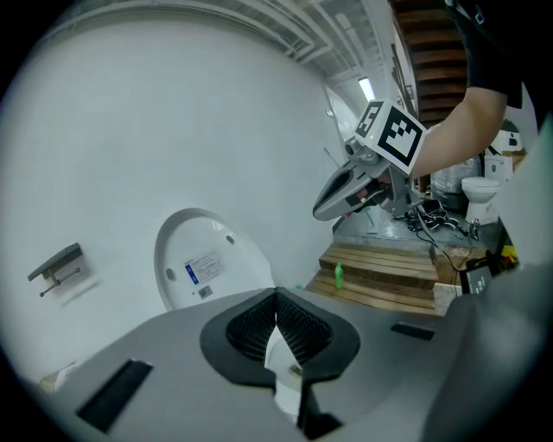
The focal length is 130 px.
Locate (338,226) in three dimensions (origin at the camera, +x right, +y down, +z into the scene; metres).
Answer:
(0.773, 0.059, 1.526)

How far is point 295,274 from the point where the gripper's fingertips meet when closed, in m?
0.972

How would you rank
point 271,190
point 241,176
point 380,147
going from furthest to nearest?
1. point 271,190
2. point 241,176
3. point 380,147

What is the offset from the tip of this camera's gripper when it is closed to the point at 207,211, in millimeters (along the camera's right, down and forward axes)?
(-273, -96, 364)

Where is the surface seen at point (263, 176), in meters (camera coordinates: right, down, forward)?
(-0.077, -0.273, 0.758)

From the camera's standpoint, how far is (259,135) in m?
0.729

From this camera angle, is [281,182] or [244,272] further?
[281,182]

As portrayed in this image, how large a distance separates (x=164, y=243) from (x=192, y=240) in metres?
0.102

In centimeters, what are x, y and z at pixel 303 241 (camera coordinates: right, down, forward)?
(22.8, 16.0, 105.0)

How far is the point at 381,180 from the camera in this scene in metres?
0.136

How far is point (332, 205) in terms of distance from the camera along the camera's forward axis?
181 mm

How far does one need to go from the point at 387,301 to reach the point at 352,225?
95.5 cm

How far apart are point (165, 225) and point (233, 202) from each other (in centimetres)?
33.5

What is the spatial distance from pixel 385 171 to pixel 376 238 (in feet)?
4.373

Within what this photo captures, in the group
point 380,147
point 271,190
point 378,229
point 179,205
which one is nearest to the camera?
point 380,147

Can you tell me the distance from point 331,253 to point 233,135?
1311 mm

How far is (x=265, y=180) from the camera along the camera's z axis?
0.772m

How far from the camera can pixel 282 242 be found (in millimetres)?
877

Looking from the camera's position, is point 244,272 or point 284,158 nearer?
point 244,272

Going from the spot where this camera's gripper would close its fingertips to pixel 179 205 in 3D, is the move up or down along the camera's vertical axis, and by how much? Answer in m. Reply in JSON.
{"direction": "up", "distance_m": 0.120}

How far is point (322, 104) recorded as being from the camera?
4.445 ft

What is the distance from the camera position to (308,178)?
107.1cm

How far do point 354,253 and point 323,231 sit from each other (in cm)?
37.6

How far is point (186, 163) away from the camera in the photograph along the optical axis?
475 mm

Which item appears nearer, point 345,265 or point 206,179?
point 206,179

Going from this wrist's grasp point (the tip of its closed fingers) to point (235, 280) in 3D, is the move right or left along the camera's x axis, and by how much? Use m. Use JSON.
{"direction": "left", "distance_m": 0.182}

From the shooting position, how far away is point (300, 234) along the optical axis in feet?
3.320
